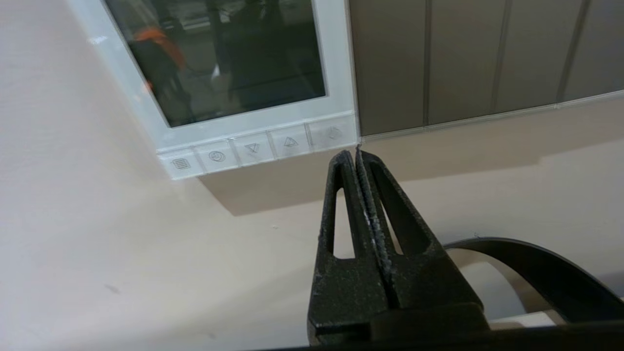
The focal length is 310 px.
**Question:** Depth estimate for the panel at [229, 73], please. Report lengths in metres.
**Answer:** Estimated at 0.112 metres.

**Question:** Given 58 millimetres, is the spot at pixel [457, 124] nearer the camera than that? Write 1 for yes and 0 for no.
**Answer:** 0

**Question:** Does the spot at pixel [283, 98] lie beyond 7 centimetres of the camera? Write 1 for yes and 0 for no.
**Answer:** 1

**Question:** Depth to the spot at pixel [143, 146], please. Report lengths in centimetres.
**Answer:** The spot at pixel [143, 146] sits about 14.3 centimetres away.

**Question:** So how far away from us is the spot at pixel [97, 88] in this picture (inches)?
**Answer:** The depth is 4.9 inches.

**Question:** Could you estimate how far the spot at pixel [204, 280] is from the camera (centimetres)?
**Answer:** The depth is 21.1 centimetres.

